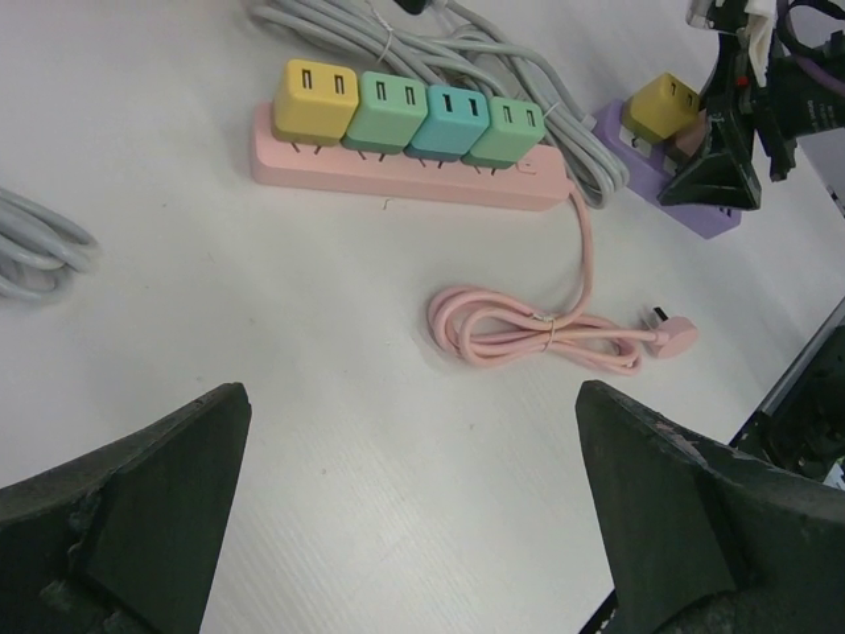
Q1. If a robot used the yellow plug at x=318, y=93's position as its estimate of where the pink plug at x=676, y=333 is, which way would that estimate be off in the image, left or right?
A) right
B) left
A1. B

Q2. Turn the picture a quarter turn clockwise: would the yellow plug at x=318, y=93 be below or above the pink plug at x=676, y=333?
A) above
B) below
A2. A

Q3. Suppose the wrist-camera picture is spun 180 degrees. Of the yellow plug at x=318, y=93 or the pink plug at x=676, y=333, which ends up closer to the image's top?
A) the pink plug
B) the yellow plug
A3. A

